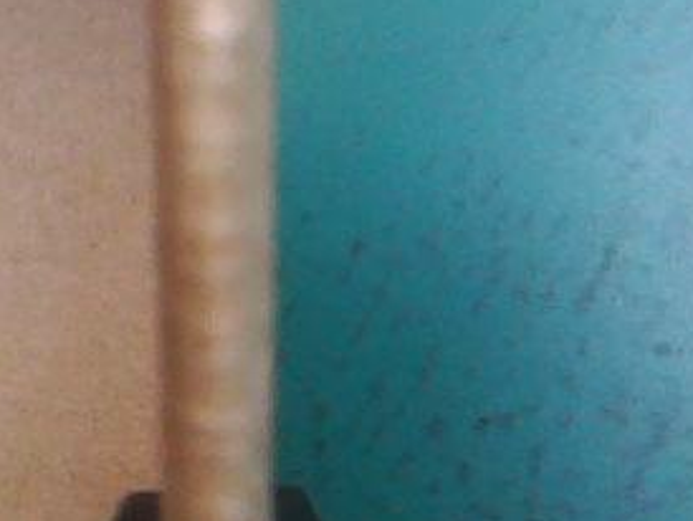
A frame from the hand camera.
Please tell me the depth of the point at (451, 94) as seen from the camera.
That's 0.277 meters.
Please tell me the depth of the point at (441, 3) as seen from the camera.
That's 0.283 meters.
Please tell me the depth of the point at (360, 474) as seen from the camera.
That's 0.265 meters.
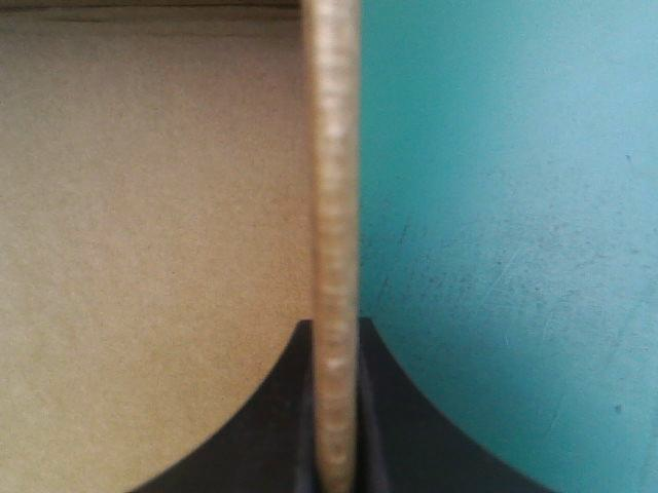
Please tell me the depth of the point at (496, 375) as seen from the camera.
That's 0.356 meters.
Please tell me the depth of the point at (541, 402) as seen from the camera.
That's 0.340 meters.
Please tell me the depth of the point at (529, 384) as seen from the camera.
That's 0.346 meters.
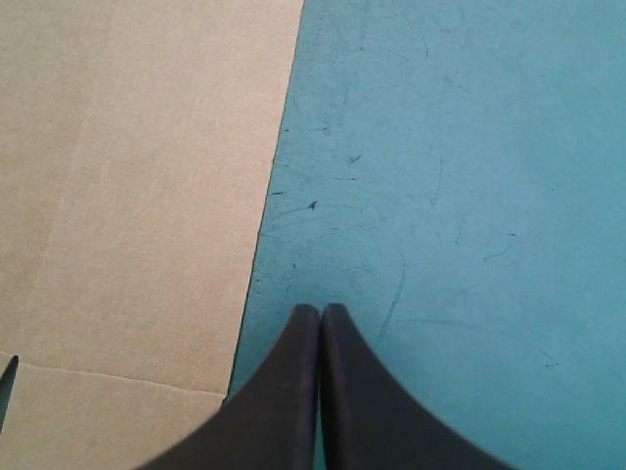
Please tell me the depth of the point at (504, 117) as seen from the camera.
That's 0.258 meters.
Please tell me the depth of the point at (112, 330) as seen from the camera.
That's 0.234 meters.
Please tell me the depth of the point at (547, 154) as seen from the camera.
That's 0.255 meters.
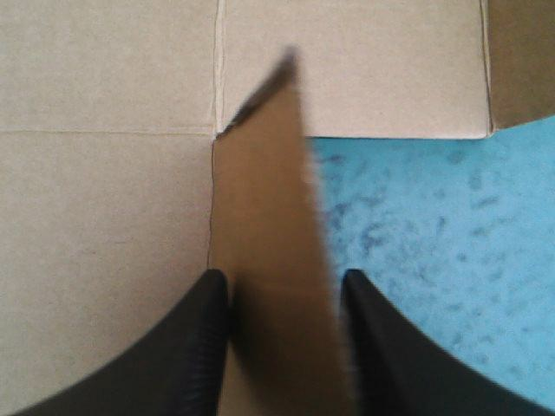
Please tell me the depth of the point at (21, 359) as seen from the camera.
That's 0.145 meters.
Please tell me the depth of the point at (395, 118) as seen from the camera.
That's 0.164 meters.
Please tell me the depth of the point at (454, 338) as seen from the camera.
That's 0.153 meters.
